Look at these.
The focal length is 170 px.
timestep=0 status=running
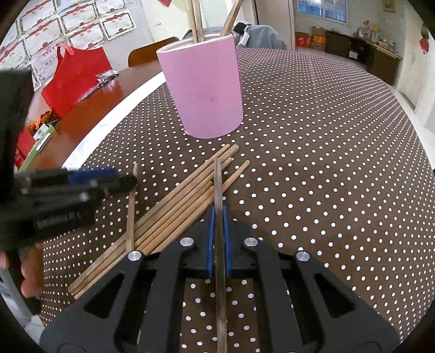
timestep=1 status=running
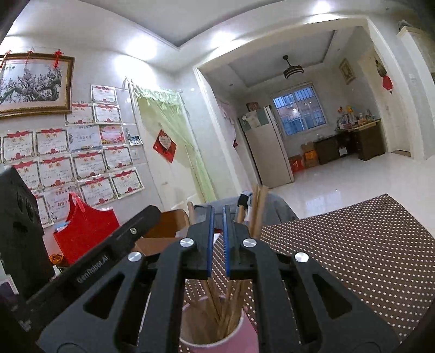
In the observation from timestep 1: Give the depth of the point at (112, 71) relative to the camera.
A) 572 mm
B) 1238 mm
B
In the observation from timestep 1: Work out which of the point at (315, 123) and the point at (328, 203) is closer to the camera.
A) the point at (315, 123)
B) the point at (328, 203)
B
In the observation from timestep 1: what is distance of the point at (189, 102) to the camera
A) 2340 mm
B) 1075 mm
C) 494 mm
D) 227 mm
A
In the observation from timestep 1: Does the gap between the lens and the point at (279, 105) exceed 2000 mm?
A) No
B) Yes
B
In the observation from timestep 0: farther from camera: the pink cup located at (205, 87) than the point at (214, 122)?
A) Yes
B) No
B
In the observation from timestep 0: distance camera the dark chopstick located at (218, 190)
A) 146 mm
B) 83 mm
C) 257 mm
A
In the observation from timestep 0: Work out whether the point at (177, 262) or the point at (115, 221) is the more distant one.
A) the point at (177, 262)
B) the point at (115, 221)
B
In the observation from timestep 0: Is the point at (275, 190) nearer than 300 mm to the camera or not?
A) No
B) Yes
B
